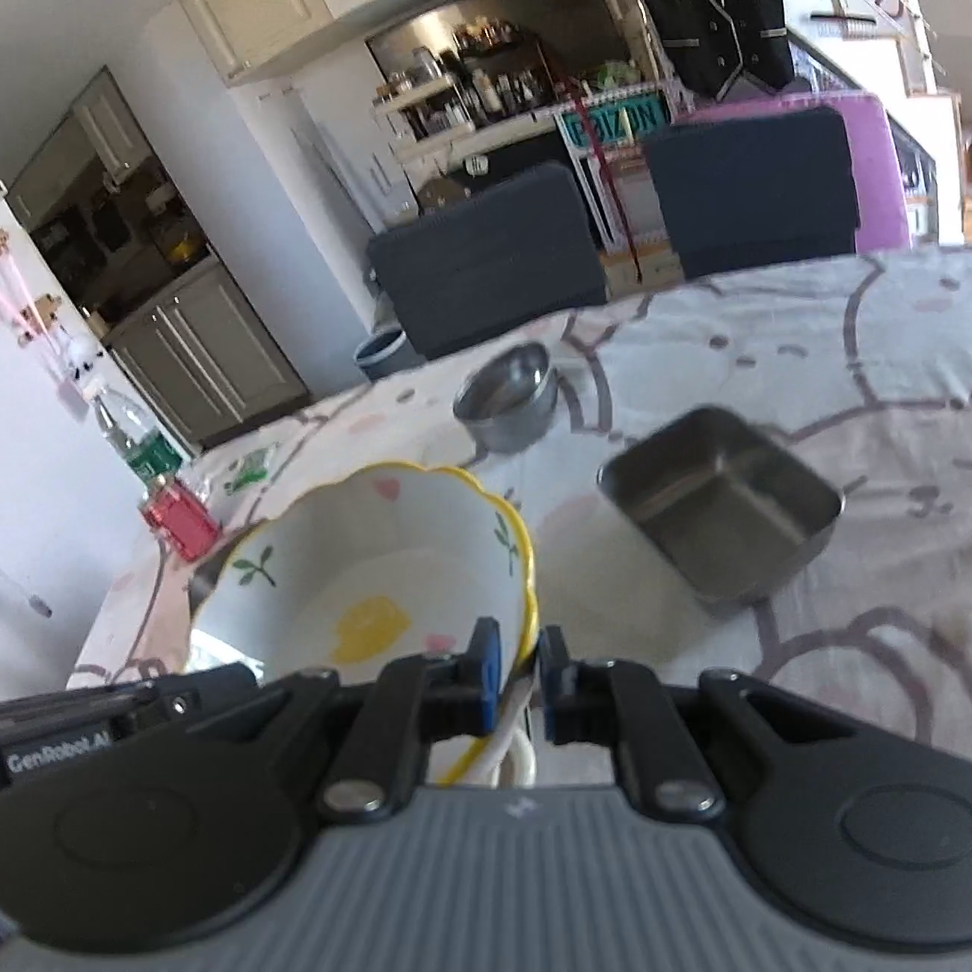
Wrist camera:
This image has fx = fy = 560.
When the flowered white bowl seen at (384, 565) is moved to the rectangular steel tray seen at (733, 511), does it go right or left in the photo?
Right.
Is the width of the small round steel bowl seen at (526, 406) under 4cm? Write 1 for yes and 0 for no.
0
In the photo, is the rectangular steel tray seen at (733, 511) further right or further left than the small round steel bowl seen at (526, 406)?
Right.
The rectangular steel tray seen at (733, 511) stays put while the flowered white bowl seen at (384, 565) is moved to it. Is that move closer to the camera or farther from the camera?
Farther.
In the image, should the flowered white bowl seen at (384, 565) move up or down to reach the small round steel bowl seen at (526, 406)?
Up.
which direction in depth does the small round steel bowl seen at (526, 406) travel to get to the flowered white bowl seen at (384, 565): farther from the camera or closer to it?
Closer.
